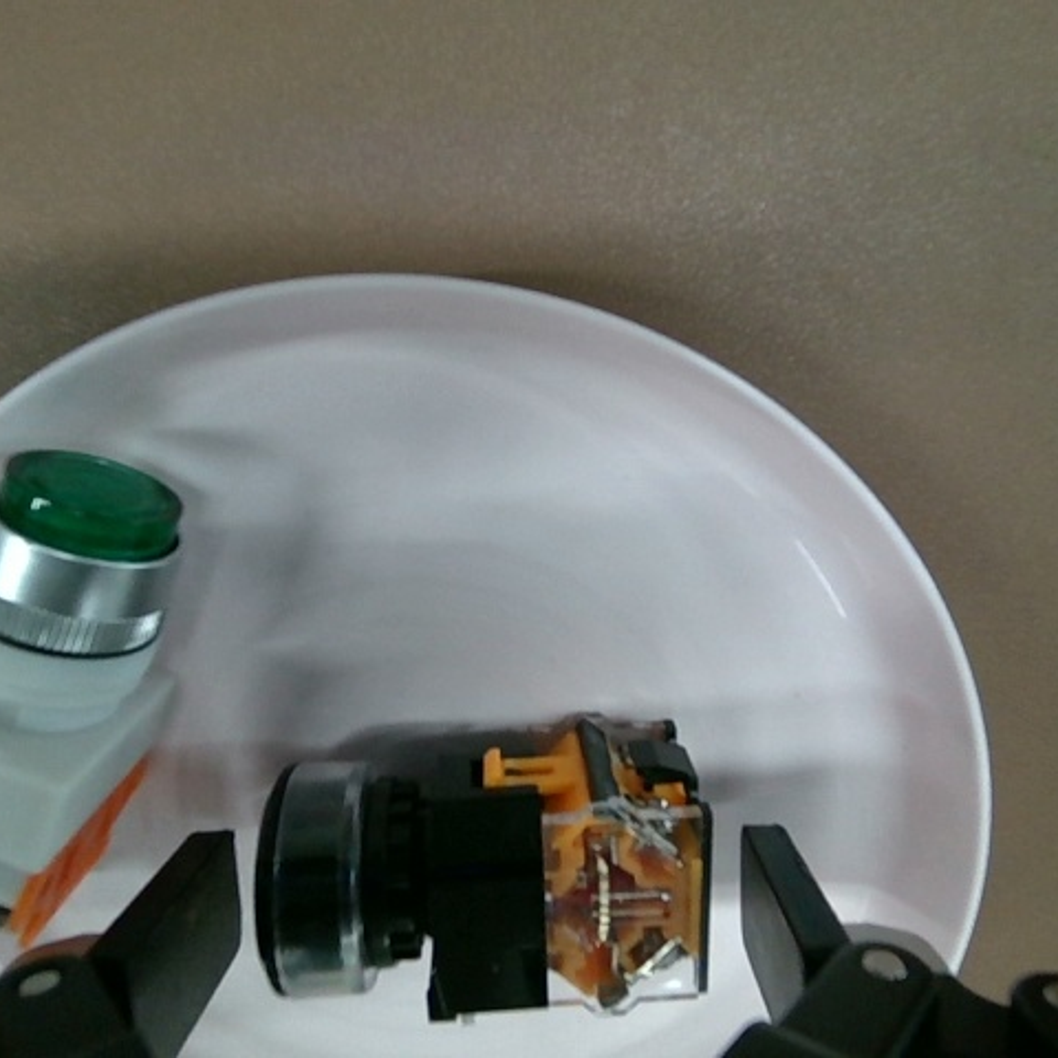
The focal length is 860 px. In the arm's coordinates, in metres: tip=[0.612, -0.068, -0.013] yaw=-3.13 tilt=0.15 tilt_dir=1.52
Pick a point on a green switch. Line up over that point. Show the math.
Green switch: pixel (20, 660)
Where the gripper would land: (488, 842)
Offset right in the image ≈ -0.057 m
Offset up in the image ≈ 0.057 m
Image right, in the arm's axes = (cos(yaw), sin(yaw)) = (cos(-3.13), sin(-3.13)) = (-1.000, -0.012)
Image up, in the arm's axes = (-sin(yaw), cos(yaw)) = (0.012, -1.000)
Move = offset right · image right + offset up · image up = -0.057 · (-1.000, -0.012) + 0.057 · (0.012, -1.000) = (0.058, -0.056) m
New position = tip + move = (0.612, -0.068) + (0.058, -0.056) = (0.670, -0.124) m
Distance to move = √(0.058² + (-0.056)²) = 0.081 m
Already lined up (within 0.02 m)? 0.081 ≥ 0.02, so no
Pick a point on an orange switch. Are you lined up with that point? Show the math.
Orange switch: pixel (488, 882)
Where the gripper would land: (488, 842)
Offset right in the image ≈ 0.003 m
Offset up in the image ≈ 0.019 m (as if seen from straight overhead; perspective puts the point's pixel below the landing spot)
Image right, in the arm's axes = (cos(yaw), sin(yaw)) = (cos(-3.13), sin(-3.13)) = (-1.000, -0.012)
Image up, in the arm's axes = (-sin(yaw), cos(yaw)) = (0.012, -1.000)
Move = offset right · image right + offset up · image up = 0.003 · (-1.000, -0.012) + 0.019 · (0.012, -1.000) = (-0.003, -0.019) m
New position = tip + move = (0.612, -0.068) + (-0.003, -0.019) = (0.609, -0.087) m
Distance to move = √((-0.003)² + (-0.019)²) = 0.019 m
Lined up (within 0.02 m)? 0.019 < 0.02, so yes
